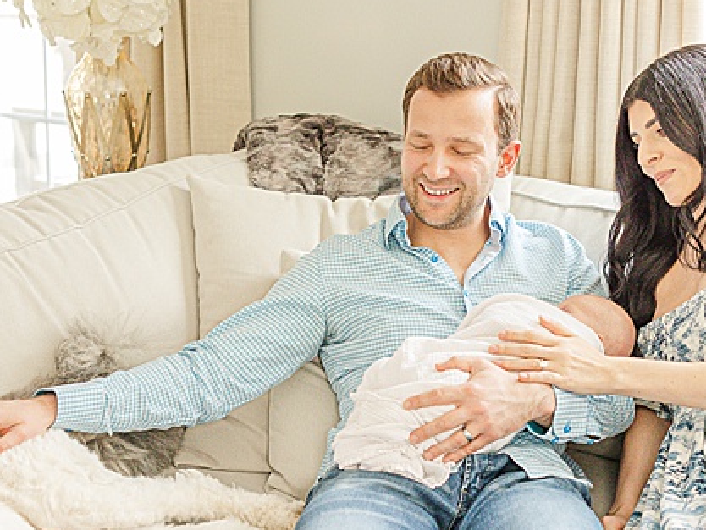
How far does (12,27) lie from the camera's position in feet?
13.8

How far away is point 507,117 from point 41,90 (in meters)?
2.28

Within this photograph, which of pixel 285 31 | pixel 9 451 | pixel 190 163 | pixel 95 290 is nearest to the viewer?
pixel 9 451

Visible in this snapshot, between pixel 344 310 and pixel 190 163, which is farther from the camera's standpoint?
pixel 190 163

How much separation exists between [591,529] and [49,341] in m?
0.91

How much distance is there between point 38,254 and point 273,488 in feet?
1.81

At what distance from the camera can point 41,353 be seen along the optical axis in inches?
85.6

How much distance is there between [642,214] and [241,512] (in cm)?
79

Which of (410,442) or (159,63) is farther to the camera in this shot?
(159,63)

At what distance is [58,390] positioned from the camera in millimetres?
2011

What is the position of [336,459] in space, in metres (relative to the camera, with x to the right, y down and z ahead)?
(-0.03, 0.29, 2.03)

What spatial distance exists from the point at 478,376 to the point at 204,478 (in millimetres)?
479

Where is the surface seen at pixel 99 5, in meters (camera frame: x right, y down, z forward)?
(-0.55, -0.56, 3.00)

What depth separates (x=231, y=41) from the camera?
3.43 metres

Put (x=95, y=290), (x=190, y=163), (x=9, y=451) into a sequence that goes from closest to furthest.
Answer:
(x=9, y=451) < (x=95, y=290) < (x=190, y=163)

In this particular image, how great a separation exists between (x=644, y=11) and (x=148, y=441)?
1.32 m

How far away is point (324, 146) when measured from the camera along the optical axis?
9.07ft

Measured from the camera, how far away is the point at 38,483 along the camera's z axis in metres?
1.91

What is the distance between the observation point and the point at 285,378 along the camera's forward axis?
2.19 meters

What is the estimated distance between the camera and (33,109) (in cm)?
419

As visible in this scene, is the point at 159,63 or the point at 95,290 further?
the point at 159,63

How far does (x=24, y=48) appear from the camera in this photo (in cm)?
418

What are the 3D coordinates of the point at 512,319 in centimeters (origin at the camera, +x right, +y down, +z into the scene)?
(24, 8, 205)
